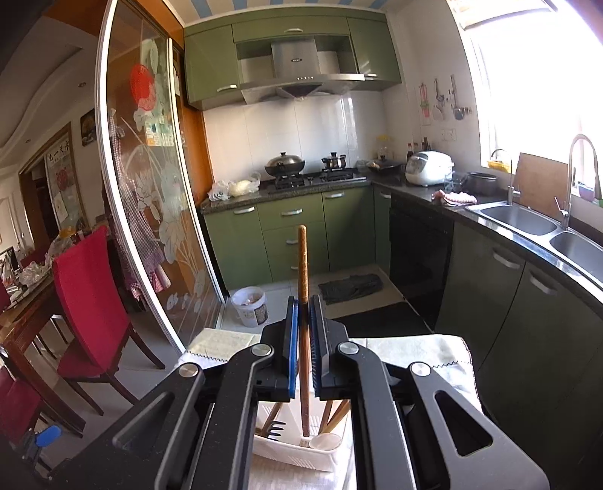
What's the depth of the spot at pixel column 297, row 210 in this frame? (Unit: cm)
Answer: ~165.7 cm.
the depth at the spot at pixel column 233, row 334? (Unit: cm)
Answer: ~50.5 cm.
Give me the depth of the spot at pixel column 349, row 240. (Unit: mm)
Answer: ~1807 mm.
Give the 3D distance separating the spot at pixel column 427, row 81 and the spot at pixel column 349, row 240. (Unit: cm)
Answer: ~147.4 cm.
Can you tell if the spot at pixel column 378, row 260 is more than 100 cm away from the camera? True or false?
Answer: True.
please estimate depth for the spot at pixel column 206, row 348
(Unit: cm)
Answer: ~46.9 cm.
